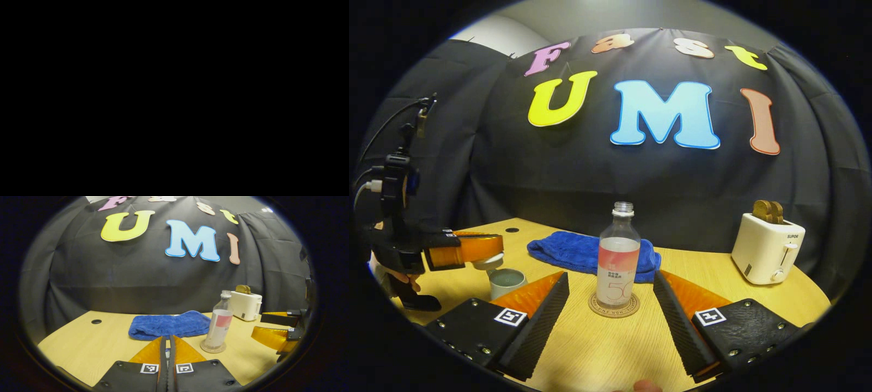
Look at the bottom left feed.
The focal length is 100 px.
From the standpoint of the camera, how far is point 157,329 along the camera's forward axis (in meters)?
0.365

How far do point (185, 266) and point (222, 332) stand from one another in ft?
1.836

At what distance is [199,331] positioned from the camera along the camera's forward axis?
37.1 centimetres

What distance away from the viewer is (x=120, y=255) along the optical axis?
54.5 centimetres

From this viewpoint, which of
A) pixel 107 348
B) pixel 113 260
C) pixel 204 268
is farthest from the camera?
pixel 204 268

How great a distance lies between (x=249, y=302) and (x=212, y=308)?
1.101 feet

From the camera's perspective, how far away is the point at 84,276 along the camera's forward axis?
467 millimetres

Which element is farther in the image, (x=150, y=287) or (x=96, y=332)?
(x=150, y=287)

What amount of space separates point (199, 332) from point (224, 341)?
117mm

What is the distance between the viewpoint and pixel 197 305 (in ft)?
2.341

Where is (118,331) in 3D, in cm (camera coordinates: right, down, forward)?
(-21.6, 16.8, 31.7)

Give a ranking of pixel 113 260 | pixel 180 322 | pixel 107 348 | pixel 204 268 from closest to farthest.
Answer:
pixel 107 348 → pixel 180 322 → pixel 113 260 → pixel 204 268

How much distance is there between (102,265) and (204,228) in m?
0.833

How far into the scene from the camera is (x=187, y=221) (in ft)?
1.897

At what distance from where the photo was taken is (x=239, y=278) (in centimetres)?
71.3

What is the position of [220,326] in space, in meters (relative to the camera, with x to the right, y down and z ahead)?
(0.129, 0.103, 0.242)

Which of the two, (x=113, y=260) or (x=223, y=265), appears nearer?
(x=113, y=260)

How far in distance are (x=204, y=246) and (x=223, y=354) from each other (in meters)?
0.755

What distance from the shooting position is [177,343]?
11.3 cm

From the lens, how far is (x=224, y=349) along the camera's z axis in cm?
24.3

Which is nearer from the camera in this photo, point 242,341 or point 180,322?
point 242,341

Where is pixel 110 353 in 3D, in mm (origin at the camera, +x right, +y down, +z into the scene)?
(-175, 191, 186)

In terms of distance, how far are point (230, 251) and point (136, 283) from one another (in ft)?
2.735
